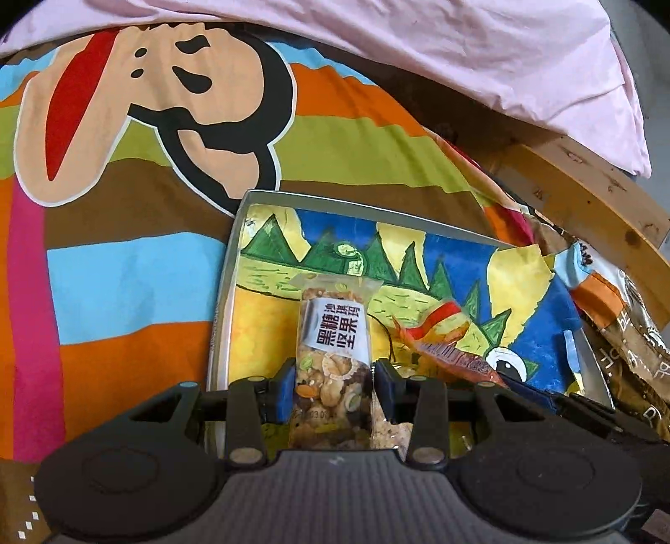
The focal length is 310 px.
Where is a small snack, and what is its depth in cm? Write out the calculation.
Pixel: (333, 375)
Edge pixels: (296, 361), (370, 362)
Apparent size = √((370 - 296)² + (362 - 361)²) = 74 px
Physical size ≈ 3.5 cm
Depth = focal length × physical size / apparent size = 310 × 3.5 / 74 = 14.7 cm
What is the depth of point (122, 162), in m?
0.176
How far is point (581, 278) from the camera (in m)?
0.319
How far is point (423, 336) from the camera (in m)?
0.239
